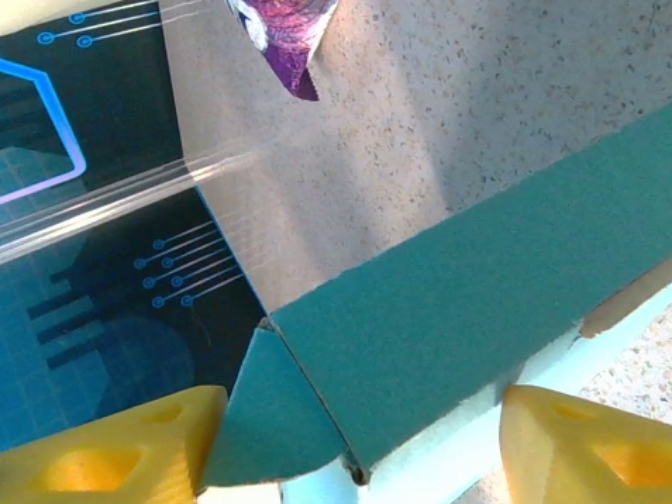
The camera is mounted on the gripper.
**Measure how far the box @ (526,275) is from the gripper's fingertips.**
3.6 centimetres

